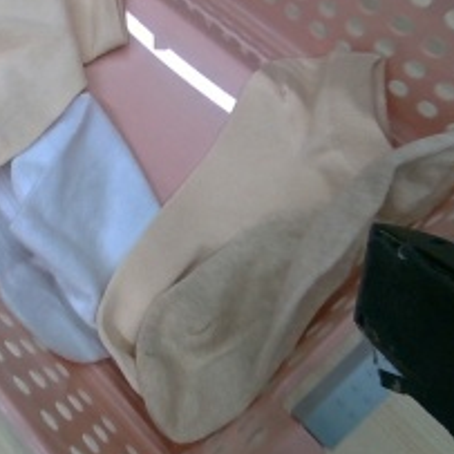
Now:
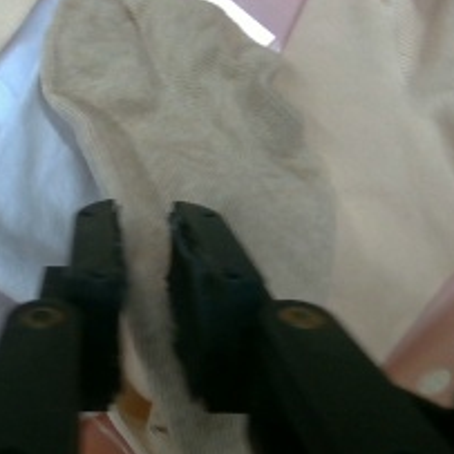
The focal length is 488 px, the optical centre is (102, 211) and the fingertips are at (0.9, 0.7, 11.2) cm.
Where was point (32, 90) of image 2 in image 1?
[67, 146]
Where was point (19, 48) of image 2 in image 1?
[61, 125]
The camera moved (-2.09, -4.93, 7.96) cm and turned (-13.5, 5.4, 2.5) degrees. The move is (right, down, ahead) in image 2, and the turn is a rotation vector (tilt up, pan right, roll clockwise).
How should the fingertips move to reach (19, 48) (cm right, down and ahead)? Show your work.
In image 1: (61, 125)
Lens distortion: small
Without the rotation = (61, 125) rotated by (13.5, -5.4, -2.5) degrees = (2, 0)
Parallax in y = 0 - 48 = -48 px
Pixels from centre = 0 - 211 = -211 px
Depth = (focal length * move down - pixels from centre * move ahead) / parallax = (488 * (-4.93) - (-211) * 7.96) / (-48) = (-2405.84 - (-1679.56)) / (-48) = -726.28 / (-48) = 15.1 cm
Right of the camera = (x - centre x) * depth / focal length = (19 - 102) * 15.1 / 488 = -2.6 cm
Down from the camera = (y - centre y) * depth / focal length = (48 - 211) * 15.1 / 488 = -5.0 cm
From the fingertips = (right, down, depth) - fingertips = (-2.6, -5.0, 15.1) - (0.9, 0.7, 11.2) = (-3.5, -5.7, 3.9) cm
Between the fingers? no
